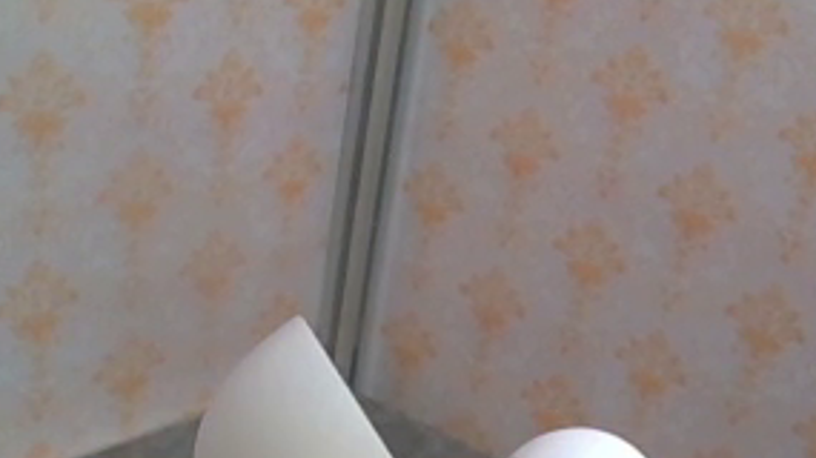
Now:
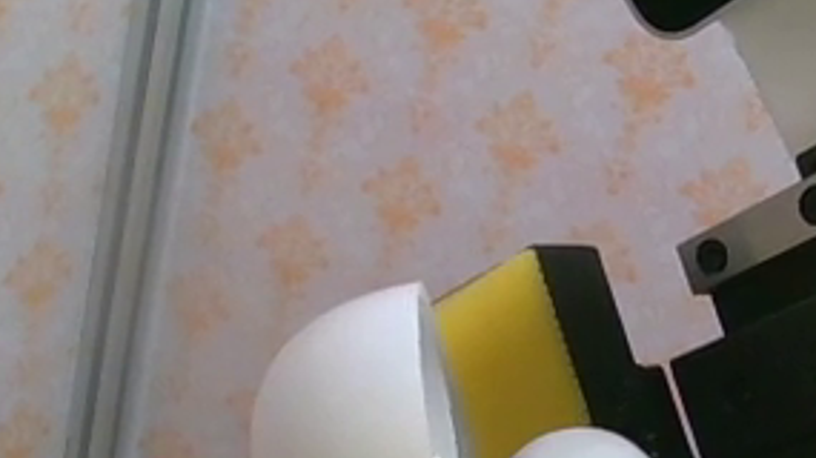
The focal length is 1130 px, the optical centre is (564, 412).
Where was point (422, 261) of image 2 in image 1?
[648, 150]
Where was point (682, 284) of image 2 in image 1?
out of view
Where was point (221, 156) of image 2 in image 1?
[456, 52]
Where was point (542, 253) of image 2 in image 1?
moved
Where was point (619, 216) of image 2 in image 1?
out of view
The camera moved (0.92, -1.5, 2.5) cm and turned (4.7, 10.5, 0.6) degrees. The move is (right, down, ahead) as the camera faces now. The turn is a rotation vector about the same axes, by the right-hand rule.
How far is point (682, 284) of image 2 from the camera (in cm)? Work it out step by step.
Same point in image 1: out of view, so can't triangulate
Depth ≈ 70.5 cm
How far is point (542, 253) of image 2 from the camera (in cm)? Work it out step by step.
Same point in image 1: it moved, so can't triangulate
Depth ≈ 16.2 cm
